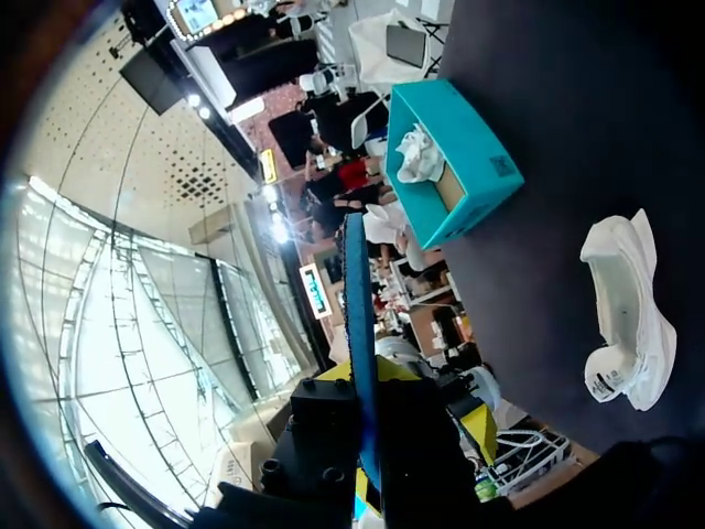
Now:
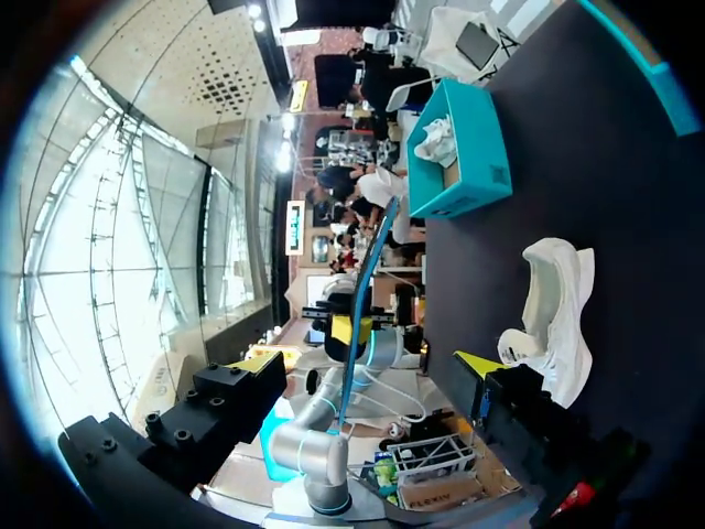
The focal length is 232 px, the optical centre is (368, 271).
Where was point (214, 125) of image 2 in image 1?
[202, 219]
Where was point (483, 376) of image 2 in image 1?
on the gripper
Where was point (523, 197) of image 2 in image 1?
[538, 180]
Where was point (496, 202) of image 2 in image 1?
[510, 197]
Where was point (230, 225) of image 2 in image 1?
[253, 308]
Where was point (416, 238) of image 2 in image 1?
[434, 259]
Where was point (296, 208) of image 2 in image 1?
[310, 272]
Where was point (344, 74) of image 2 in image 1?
[300, 129]
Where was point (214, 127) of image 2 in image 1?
[202, 221]
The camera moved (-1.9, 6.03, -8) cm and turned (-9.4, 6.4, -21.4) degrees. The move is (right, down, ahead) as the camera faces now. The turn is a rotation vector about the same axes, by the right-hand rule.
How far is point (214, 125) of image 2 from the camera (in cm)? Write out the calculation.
Match in image 1: (202, 219)
Lens distortion: too large to triangulate
Estimated depth ~ 424.9 cm
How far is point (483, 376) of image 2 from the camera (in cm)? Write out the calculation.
Match in image 1: it moves with the camera, so can't triangulate
Estimated depth ~ 7.9 cm
